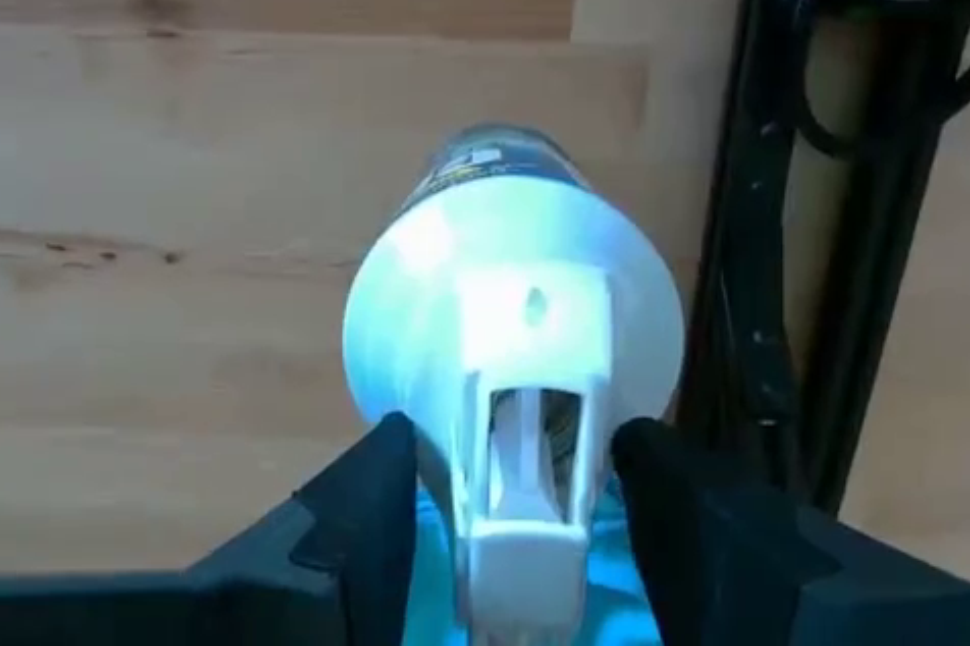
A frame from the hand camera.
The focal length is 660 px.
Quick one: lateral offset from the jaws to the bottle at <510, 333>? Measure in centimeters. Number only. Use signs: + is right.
-0.6
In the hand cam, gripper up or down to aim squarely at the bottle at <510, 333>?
up
